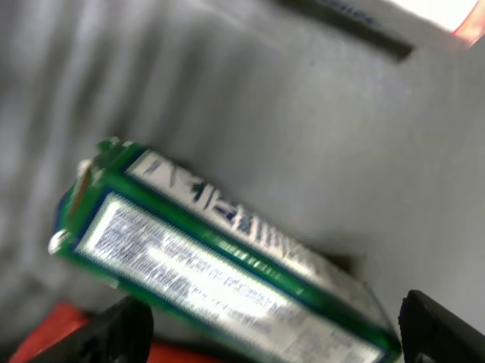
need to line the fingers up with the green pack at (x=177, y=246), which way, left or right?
left

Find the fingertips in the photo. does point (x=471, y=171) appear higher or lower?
higher

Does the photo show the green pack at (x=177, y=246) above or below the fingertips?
above

